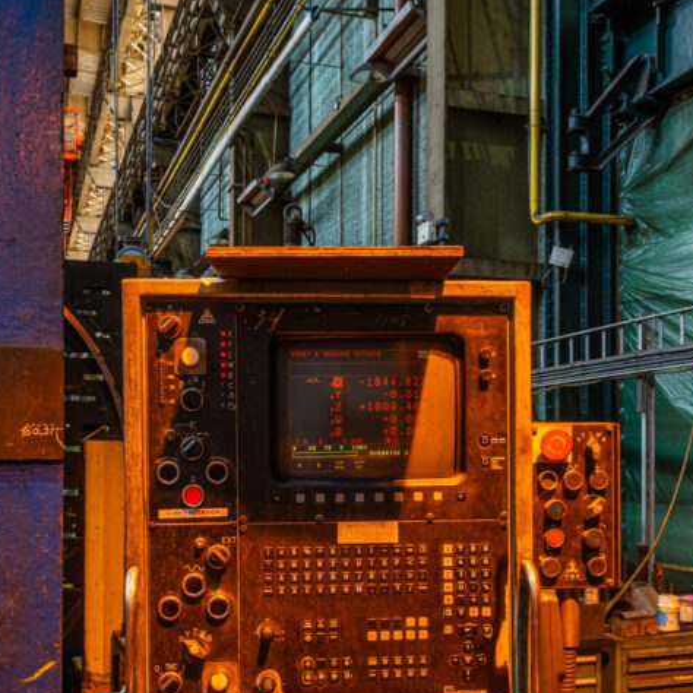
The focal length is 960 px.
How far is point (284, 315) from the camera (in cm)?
137.9
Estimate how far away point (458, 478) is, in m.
1.40
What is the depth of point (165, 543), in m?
1.37
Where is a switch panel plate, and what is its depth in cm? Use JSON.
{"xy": [326, 527], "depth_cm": 138.4}
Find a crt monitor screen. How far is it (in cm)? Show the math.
Position in the image: (366, 408)
Edges: (277, 410), (459, 408)
Apparent size = sqrt((459 - 277)^2 + (410 - 408)^2) = 182 px
True size ≈ 26.4 cm
Depth = focal length * true size / apparent size = 960 * 26.4 / 182 = 139.3 cm
